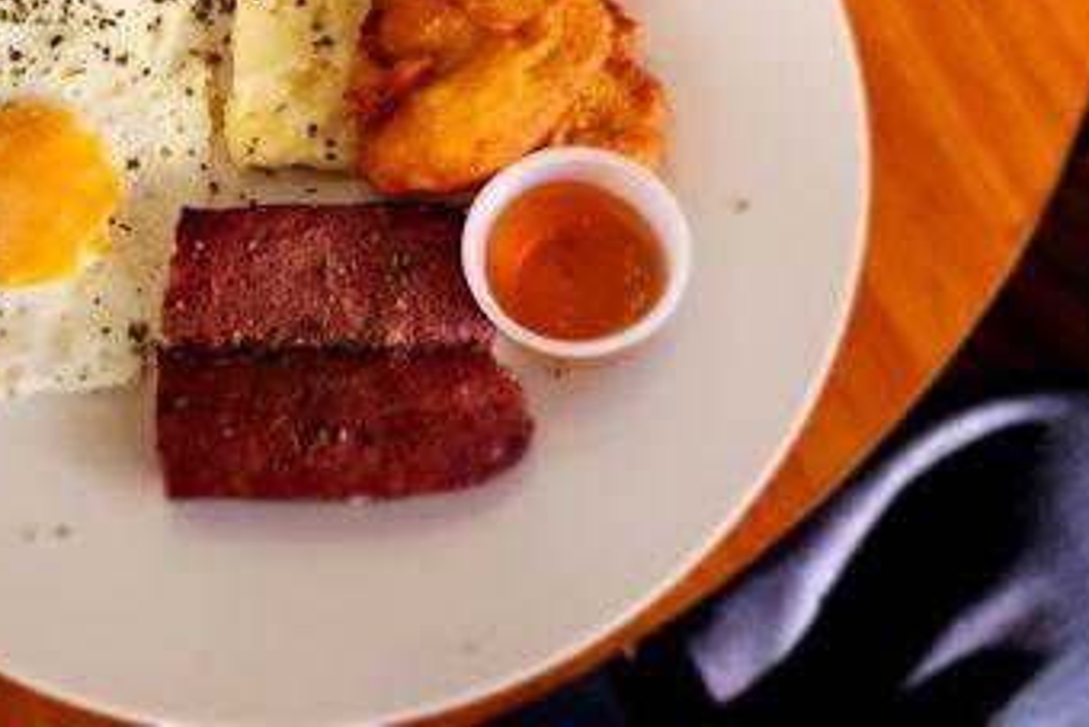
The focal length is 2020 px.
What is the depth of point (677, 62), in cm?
47.5
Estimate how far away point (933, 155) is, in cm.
47.3
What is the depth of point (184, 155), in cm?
48.3
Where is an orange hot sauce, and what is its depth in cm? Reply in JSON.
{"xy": [574, 264], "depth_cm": 45.6}
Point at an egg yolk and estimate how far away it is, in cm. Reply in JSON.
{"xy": [24, 196], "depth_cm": 46.7}
